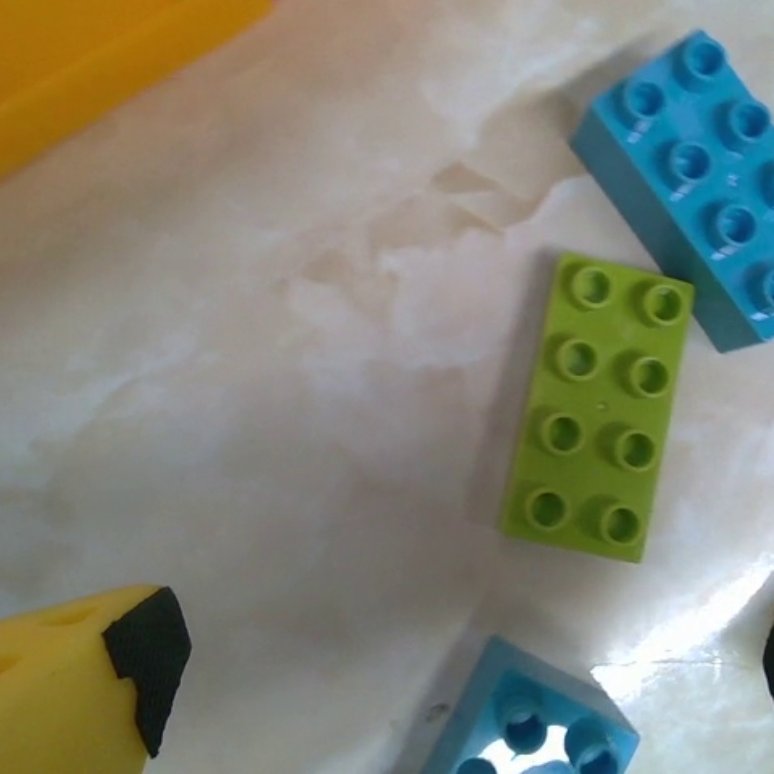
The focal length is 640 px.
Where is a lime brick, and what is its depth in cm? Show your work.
Position in the image: (602, 387)
Edge pixels: (569, 547), (630, 268)
Size in pixels = √((630 − 569)² + (547 − 268)²) = 286 px
Physical size ≈ 6.2 cm
Distance = focal length × physical size ÷ size in pixels = 640 × 6.2 ÷ 286 = 13.9 cm
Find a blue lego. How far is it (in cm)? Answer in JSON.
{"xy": [684, 152], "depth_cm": 13.2}
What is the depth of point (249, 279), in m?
0.143
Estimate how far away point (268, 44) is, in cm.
14.8
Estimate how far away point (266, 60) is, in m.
0.147
